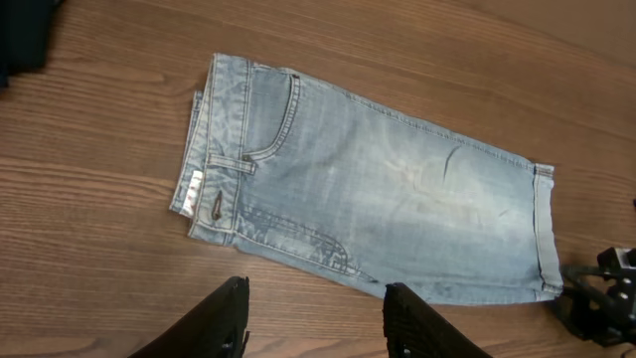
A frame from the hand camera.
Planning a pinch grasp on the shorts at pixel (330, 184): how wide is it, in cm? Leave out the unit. 23.3
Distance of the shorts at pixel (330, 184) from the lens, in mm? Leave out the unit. 381
